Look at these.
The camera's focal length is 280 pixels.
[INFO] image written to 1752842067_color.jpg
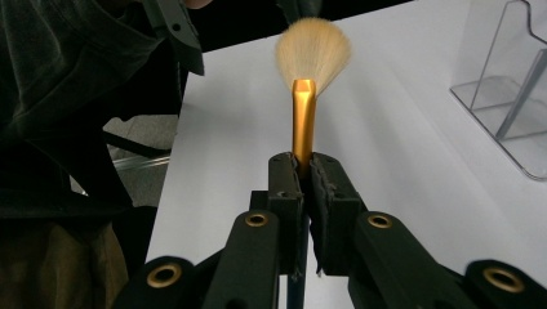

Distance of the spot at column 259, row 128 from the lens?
Around 0.314 m.
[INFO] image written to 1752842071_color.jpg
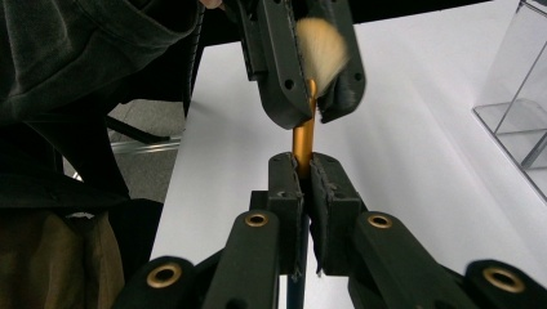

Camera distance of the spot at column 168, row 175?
Estimated at 1.139 m.
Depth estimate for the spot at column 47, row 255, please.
Estimated at 0.290 m.
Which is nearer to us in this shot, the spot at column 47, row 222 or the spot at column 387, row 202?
Going with the spot at column 387, row 202.
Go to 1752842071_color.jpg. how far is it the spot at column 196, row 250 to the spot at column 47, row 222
Close to 0.222 m.
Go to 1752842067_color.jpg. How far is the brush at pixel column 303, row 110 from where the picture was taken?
It's about 0.085 m away.
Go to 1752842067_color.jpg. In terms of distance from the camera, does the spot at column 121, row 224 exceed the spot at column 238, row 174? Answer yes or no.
yes
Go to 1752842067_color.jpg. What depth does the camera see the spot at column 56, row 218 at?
The spot at column 56, row 218 sits about 0.341 m away.
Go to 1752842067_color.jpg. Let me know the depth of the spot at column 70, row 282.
The spot at column 70, row 282 sits about 0.291 m away.
